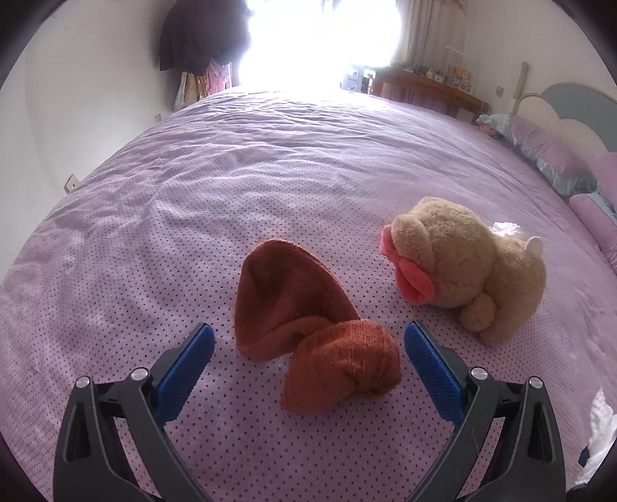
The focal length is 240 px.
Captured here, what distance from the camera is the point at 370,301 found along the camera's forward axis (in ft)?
0.49

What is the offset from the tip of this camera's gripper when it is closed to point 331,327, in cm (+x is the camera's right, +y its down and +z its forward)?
(0.9, -0.6, -3.5)

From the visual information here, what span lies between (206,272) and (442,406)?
0.15 meters

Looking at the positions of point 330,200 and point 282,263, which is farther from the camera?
point 330,200

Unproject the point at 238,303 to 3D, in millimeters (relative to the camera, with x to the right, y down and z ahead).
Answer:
(-37, 23, 117)

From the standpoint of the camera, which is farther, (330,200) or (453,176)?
(453,176)

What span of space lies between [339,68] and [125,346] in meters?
2.34

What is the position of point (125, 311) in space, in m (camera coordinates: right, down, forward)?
(-0.123, 0.035, 0.121)

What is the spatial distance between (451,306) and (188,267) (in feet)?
0.58

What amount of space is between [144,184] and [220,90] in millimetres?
1859

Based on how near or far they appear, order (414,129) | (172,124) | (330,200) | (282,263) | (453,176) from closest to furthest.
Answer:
1. (282,263)
2. (330,200)
3. (453,176)
4. (172,124)
5. (414,129)

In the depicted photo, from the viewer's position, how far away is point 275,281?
4.42 inches

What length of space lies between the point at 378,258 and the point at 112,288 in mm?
205

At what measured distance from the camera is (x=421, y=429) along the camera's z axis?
9.3cm

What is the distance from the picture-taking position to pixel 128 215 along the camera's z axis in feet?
0.61

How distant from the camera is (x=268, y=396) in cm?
10.4

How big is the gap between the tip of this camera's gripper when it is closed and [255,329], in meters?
0.03

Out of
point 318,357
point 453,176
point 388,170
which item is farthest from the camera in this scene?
point 453,176

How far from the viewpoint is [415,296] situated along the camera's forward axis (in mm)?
125

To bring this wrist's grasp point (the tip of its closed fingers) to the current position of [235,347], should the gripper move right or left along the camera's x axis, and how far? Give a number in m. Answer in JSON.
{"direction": "left", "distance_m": 0.041}

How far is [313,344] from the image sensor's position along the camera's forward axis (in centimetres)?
9.2

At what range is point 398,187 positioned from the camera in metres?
0.26

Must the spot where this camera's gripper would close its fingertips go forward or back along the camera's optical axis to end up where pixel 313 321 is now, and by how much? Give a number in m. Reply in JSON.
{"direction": "back", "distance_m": 0.032}

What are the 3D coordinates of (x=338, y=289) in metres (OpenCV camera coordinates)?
(0.013, 0.014, 0.104)

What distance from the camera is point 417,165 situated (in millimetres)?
332

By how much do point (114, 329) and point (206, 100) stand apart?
833 mm

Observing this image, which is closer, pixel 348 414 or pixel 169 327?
pixel 348 414
